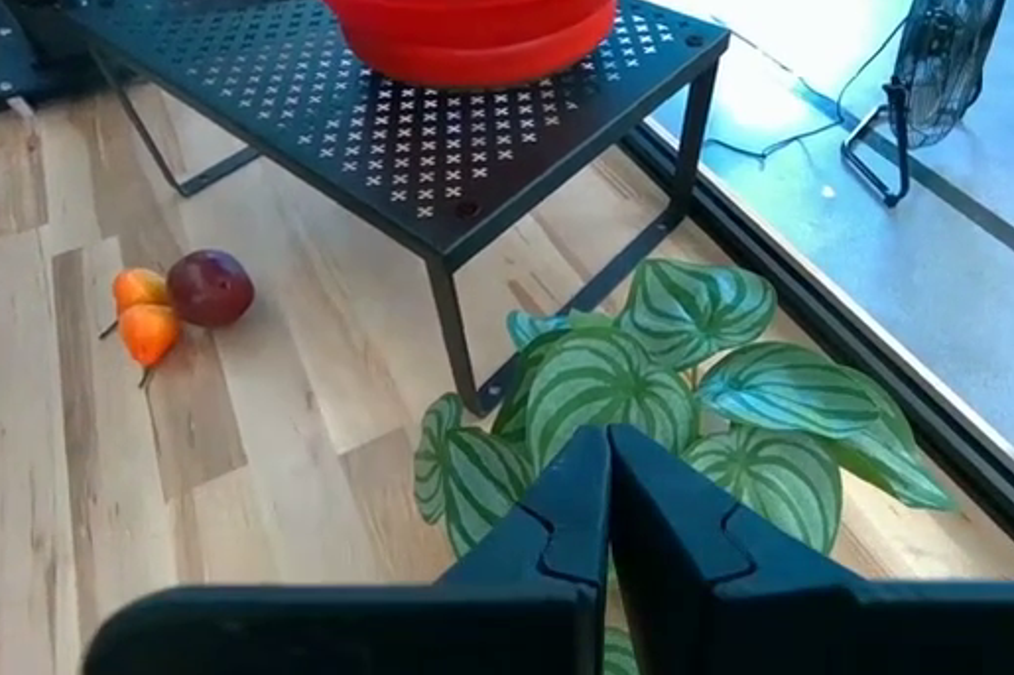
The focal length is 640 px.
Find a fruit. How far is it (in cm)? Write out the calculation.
Position in the image: (211, 284)
Opposite edges: (210, 250), (210, 325)
Size in the image = 325 − 250 = 75 px
Actual size ≈ 4.5 cm
Distance from the camera = focal length × actual size ÷ size in the image = 640 × 4.5 ÷ 75 = 38.4 cm
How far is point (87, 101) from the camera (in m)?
0.564
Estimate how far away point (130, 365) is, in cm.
38.6
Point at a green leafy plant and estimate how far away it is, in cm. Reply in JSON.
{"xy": [810, 422], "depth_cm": 19.9}
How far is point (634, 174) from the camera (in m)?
0.487
